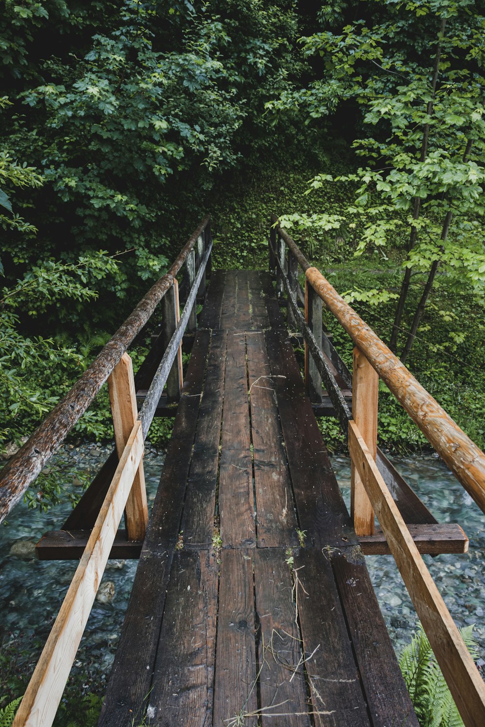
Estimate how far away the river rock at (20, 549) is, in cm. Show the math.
Opposite edges: (9, 549), (35, 549)
Real span ~ 26.3 cm
Apparent span = 35 - 9 = 26 px
Focal length ~ 430 px
Distance = focal length * real span / apparent span = 430 * 26.3 / 26 = 435.0 cm
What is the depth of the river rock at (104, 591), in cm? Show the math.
Opposite edges: (105, 581), (105, 604)
Real span ~ 20.5 cm
Apparent span = 604 - 581 = 23 px
Distance = focal length * real span / apparent span = 430 * 20.5 / 23 = 383.3 cm
